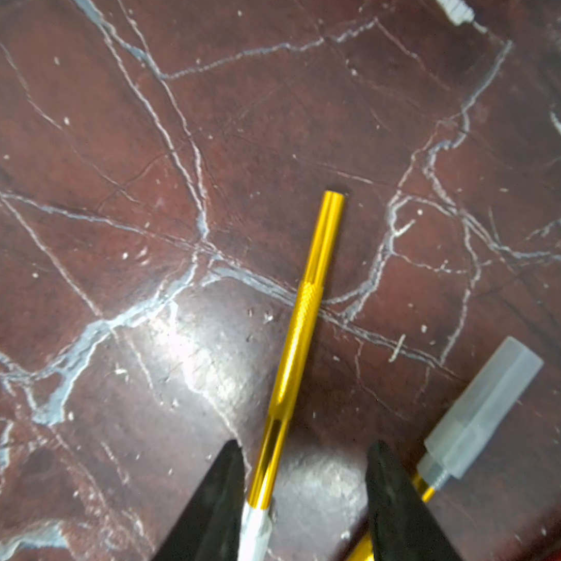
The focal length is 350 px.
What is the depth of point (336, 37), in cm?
10.7
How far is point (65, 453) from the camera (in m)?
0.119
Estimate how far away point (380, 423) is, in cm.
11.3
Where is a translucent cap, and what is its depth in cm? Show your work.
Location: (464, 429)
Edge pixels: (426, 480), (528, 348)
Size in the image = √((528 − 426)² + (480 − 348)²) = 167 px
True size ≈ 4.7 cm
Depth = focal length × true size / size in the image = 350 × 4.7 / 167 = 9.9 cm
